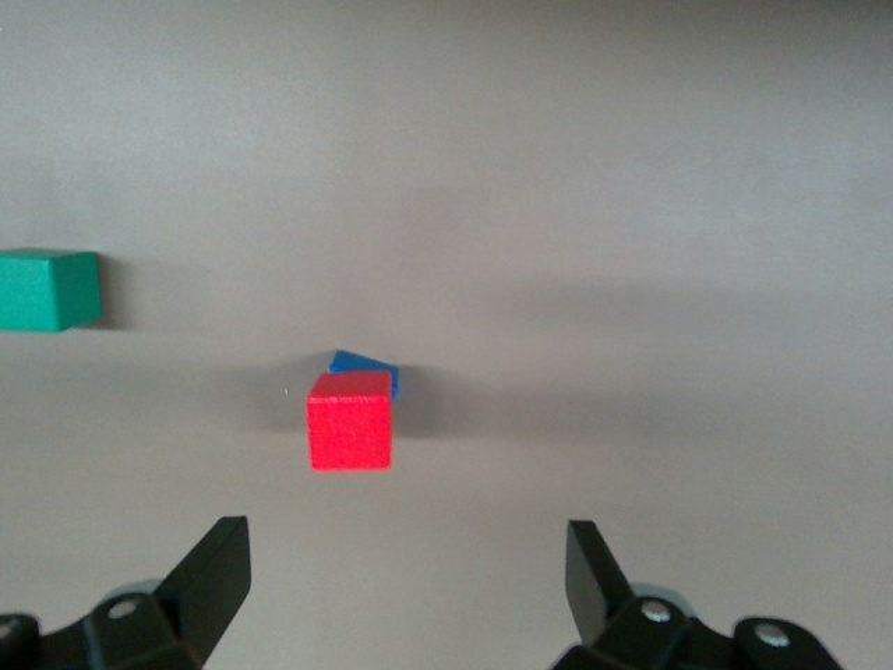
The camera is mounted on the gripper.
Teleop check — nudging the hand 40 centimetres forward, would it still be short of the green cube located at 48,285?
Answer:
no
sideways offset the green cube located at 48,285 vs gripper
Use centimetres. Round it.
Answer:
24 to the left
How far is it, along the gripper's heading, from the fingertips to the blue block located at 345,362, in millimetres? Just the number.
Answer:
240
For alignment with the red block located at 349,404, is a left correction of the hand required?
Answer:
yes
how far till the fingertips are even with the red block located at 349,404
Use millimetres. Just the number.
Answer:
166
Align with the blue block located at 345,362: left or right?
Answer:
left
